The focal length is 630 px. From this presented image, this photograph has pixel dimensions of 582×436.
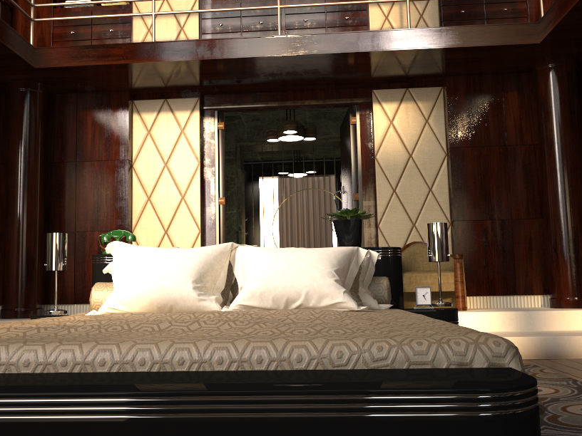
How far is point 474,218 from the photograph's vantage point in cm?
519

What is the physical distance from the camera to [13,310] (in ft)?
16.0

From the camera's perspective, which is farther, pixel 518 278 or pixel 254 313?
pixel 518 278

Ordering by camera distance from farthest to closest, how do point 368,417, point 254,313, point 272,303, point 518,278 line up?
point 518,278
point 272,303
point 254,313
point 368,417

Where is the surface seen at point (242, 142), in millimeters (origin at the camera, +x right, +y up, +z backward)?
(-558, 865, -7181)

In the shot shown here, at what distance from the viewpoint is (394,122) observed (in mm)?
5397

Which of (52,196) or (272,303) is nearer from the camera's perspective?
(272,303)

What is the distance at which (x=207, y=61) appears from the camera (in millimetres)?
4796

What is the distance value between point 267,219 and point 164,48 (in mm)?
2917

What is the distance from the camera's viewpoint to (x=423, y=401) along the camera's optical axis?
2.98 ft

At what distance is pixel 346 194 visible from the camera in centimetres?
596

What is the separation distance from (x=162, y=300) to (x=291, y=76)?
3259mm

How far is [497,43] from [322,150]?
2.94 m

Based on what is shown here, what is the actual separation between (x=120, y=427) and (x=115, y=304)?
1495mm

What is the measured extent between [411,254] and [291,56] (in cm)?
183

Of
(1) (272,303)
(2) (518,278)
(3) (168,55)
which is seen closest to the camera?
(1) (272,303)

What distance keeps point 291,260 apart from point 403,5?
3.84 m

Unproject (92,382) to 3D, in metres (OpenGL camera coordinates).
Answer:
(-0.32, -0.27, -1.02)

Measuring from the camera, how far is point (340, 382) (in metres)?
0.99

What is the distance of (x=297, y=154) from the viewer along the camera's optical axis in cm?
735

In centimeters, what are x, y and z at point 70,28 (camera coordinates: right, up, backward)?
(-200, 173, -568)

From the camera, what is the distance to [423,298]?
9.28ft

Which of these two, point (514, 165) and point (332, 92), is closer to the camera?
point (514, 165)
